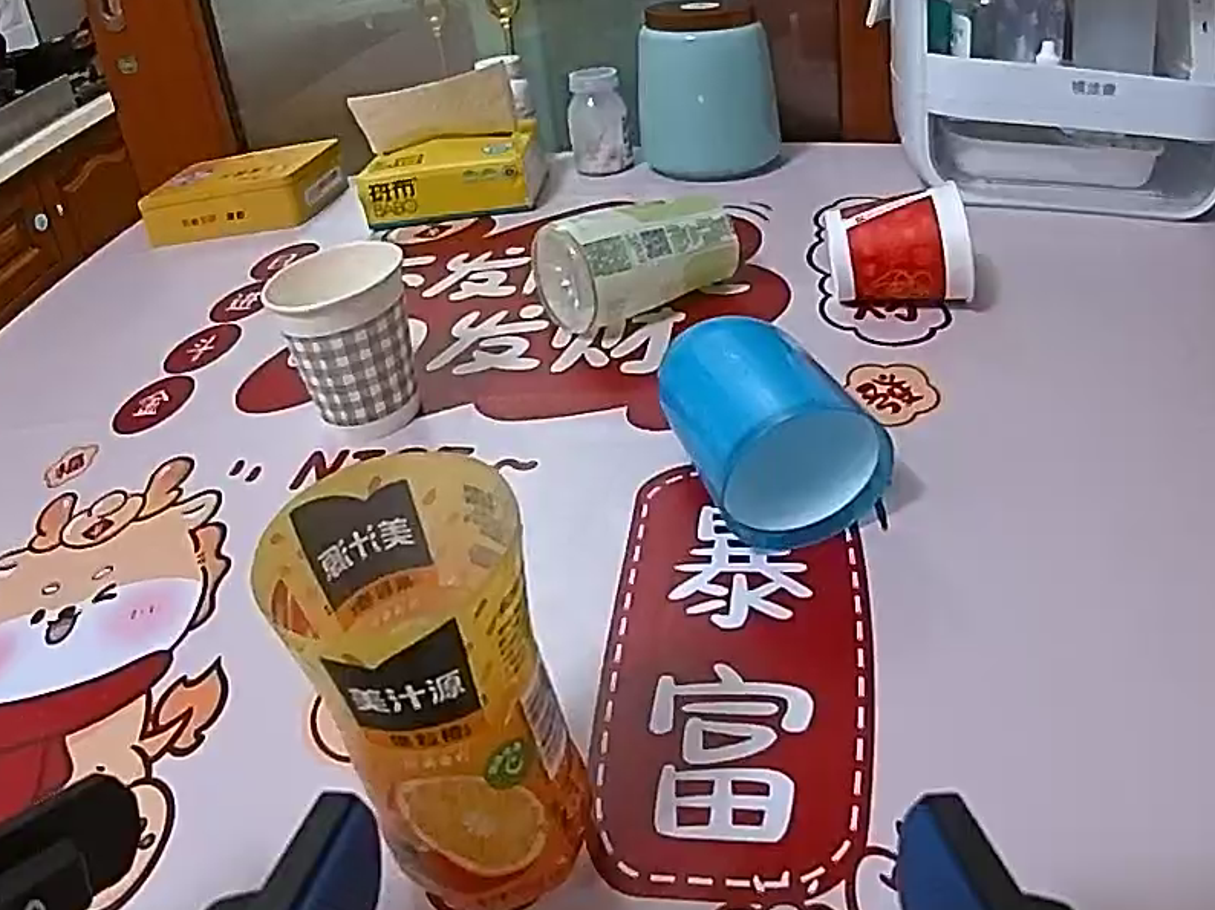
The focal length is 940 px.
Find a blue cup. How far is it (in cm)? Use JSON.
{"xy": [784, 450], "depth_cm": 34.5}
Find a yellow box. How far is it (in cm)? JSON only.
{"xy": [265, 187], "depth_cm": 71.5}
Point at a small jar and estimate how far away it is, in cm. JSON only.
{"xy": [597, 118], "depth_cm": 69.8}
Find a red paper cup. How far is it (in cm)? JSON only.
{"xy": [903, 250], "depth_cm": 47.5}
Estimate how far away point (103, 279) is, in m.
0.733
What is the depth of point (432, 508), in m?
0.234
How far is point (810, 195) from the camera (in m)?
0.655
